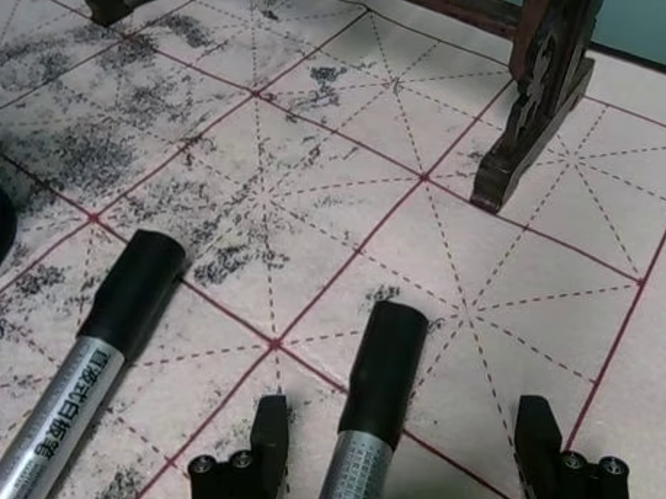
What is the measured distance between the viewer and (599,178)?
0.24m

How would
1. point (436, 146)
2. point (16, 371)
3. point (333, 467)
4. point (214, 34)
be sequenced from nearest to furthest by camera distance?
point (333, 467), point (16, 371), point (436, 146), point (214, 34)

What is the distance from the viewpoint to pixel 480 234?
0.743 ft

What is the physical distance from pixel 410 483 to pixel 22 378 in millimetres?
133

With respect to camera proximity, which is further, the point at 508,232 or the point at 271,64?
the point at 271,64

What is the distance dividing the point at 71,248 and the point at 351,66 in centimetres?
16.2

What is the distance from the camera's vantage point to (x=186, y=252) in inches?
9.02

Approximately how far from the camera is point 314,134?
0.879ft

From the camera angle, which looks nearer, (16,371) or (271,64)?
(16,371)

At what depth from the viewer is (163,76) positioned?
30.1cm

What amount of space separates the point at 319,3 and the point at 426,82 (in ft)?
0.32

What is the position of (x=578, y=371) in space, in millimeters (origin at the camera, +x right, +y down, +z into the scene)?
(83, 41, 189)

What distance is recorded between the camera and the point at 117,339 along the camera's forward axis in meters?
0.19

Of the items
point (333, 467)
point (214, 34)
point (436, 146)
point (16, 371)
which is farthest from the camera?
point (214, 34)

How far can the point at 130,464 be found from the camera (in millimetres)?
180

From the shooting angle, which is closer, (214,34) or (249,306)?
(249,306)

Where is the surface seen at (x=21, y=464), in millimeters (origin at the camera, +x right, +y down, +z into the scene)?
(-87, 60, 167)

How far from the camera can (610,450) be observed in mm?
173

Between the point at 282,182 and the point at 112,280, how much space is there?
8.2 cm

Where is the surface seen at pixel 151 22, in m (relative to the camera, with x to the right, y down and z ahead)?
(-0.104, -0.131, 0.333)

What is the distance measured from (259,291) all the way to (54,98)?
0.537 ft

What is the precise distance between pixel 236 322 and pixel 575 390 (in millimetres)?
118

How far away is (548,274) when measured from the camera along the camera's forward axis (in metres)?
0.21
